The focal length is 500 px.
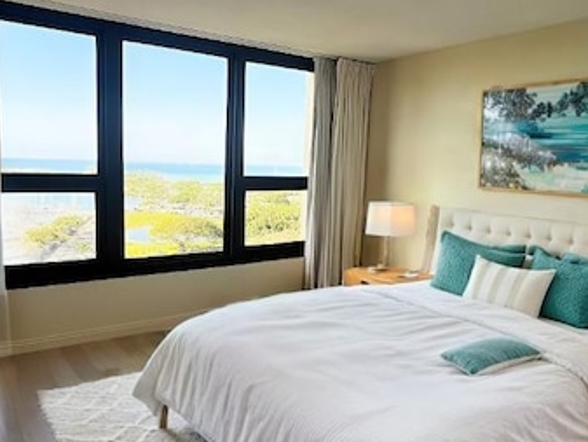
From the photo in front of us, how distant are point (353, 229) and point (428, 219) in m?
0.88

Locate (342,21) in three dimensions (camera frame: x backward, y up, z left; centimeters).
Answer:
(-366, 141, -32)

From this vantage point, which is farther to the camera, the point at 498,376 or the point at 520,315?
the point at 520,315

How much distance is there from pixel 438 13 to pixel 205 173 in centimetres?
223

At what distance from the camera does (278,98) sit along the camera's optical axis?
4862mm

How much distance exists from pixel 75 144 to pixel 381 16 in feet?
7.89

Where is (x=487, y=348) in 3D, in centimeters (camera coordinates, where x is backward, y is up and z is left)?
(-227, -56, -83)

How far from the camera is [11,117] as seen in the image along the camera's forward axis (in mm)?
3437

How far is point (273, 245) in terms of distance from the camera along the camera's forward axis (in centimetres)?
501

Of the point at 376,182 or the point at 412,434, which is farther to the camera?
the point at 376,182

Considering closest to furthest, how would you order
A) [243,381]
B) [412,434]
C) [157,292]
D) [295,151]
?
[412,434] < [243,381] < [157,292] < [295,151]

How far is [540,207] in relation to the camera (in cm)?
384

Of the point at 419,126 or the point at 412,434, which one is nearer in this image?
the point at 412,434

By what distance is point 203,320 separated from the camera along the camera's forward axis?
2601mm

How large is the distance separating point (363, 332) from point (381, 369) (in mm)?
463

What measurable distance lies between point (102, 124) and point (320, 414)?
9.68 feet

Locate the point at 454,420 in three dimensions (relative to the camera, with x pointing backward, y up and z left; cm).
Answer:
(-173, -67, -53)

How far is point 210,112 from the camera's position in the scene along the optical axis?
4422 millimetres

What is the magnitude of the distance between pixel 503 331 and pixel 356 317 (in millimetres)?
750

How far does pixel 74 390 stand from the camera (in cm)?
303

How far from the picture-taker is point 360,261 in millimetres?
5388

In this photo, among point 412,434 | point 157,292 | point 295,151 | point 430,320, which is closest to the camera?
point 412,434

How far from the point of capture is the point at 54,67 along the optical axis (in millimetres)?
3590
